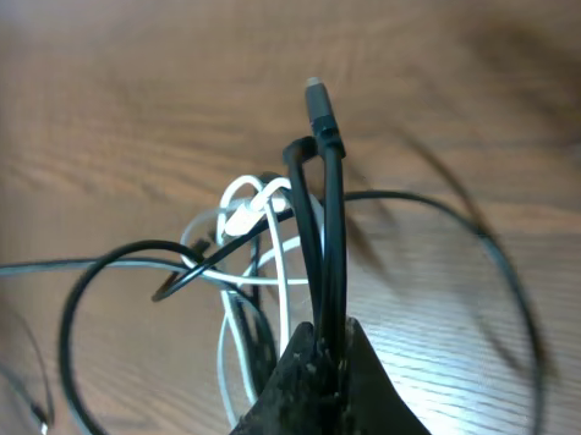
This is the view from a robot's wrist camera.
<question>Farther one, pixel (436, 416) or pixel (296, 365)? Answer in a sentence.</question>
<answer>As for pixel (436, 416) and pixel (296, 365), the farther away is pixel (436, 416).</answer>
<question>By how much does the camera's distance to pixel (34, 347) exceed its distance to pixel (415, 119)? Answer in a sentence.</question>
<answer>The depth offset of pixel (34, 347) relative to pixel (415, 119) is 0.183 metres.</answer>
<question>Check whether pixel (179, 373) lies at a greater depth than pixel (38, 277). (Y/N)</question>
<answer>N.</answer>
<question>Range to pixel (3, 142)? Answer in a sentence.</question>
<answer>The range from the camera to pixel (3, 142) is 0.461 metres.</answer>
